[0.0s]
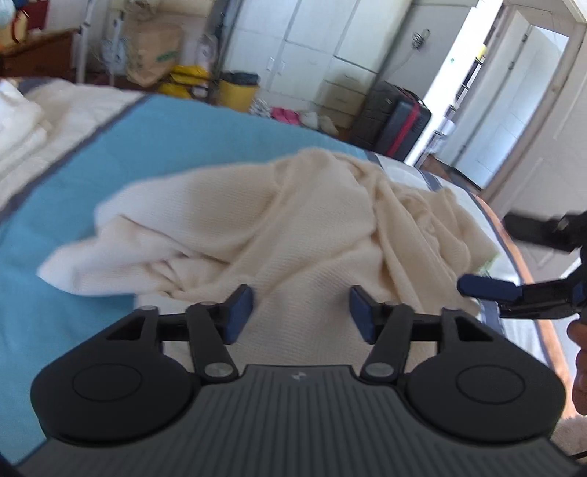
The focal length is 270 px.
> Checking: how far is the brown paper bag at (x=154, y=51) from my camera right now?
About 102.7 centimetres from the camera.
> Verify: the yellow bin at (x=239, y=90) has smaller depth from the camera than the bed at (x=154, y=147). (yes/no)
No.
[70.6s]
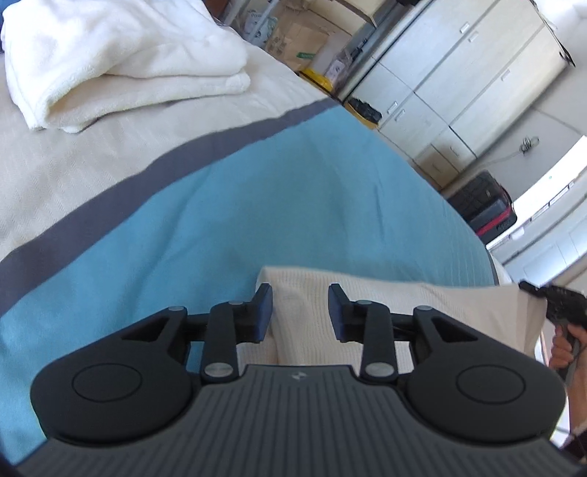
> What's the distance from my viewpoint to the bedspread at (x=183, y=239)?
The bedspread at (x=183, y=239) sits about 16.7 centimetres away.
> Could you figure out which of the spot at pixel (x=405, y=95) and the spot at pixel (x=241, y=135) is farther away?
The spot at pixel (x=405, y=95), it's more distant.
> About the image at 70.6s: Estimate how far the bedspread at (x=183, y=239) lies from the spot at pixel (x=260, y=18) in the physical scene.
Around 148.6 centimetres.
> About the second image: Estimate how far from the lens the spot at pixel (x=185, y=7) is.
Its depth is about 27.8 centimetres.
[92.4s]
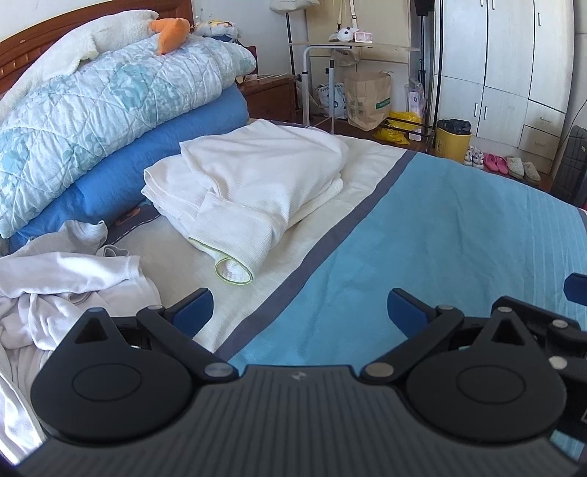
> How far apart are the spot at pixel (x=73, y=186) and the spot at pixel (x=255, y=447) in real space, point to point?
roughly 57.0 centimetres
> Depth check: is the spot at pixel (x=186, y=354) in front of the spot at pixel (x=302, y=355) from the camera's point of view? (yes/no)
Yes.
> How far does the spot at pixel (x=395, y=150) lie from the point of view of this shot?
It's 65.8 centimetres away.
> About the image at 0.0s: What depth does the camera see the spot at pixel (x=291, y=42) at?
The depth is 139.8 centimetres.
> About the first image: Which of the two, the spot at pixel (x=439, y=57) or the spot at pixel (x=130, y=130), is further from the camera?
The spot at pixel (x=439, y=57) is farther.
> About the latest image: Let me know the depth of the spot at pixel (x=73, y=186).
The spot at pixel (x=73, y=186) sits about 39.6 centimetres away.
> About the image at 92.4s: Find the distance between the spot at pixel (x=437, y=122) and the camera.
I'd estimate 132.2 centimetres.
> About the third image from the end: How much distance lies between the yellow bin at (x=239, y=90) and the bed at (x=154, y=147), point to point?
roughly 109.0 centimetres
